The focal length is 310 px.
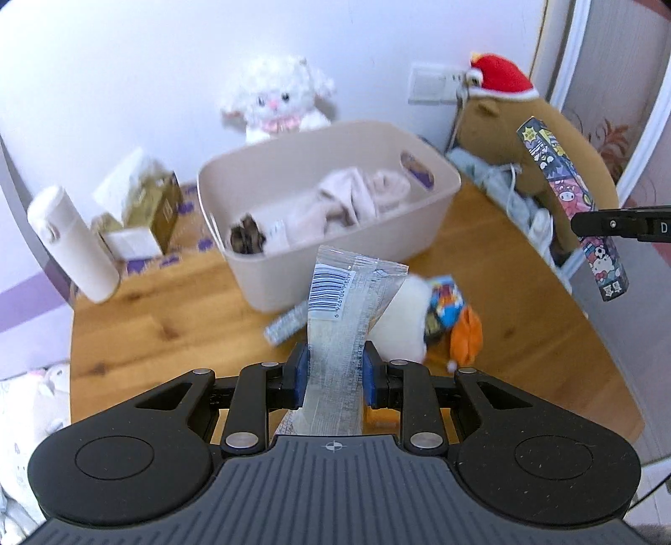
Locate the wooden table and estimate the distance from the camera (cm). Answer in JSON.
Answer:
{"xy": [168, 319], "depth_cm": 35.8}

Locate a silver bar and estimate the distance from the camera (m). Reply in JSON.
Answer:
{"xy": [287, 325], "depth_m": 0.309}

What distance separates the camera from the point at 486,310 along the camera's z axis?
38.1 centimetres

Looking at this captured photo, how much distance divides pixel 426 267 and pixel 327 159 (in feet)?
0.705

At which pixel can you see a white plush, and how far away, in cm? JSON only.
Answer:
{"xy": [281, 99], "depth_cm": 39.0}

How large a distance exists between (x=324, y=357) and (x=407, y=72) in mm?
573

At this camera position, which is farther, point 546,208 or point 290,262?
point 546,208

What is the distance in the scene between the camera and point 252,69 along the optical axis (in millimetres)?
415

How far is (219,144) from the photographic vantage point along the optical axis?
50.6cm

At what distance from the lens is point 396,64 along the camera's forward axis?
47.4cm

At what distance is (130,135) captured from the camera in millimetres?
419

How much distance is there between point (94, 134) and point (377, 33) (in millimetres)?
520

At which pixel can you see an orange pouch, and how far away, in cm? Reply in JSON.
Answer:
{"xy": [468, 340], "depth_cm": 30.4}

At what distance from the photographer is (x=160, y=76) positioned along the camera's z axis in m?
0.364

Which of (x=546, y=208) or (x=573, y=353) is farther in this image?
(x=546, y=208)

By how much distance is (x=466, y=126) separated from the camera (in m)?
0.568

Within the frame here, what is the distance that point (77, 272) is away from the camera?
1.070 ft

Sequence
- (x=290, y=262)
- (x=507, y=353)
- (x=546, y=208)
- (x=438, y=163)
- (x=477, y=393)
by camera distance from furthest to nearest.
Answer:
1. (x=546, y=208)
2. (x=438, y=163)
3. (x=507, y=353)
4. (x=290, y=262)
5. (x=477, y=393)

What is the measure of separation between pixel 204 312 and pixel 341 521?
364 mm

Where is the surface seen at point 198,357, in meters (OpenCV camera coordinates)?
(-0.155, 0.093, 0.330)

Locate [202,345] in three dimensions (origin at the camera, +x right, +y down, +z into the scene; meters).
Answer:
(-0.153, 0.080, 0.339)

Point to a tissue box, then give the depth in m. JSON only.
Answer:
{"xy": [143, 214], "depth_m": 0.382}

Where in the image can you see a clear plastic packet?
(342,310)
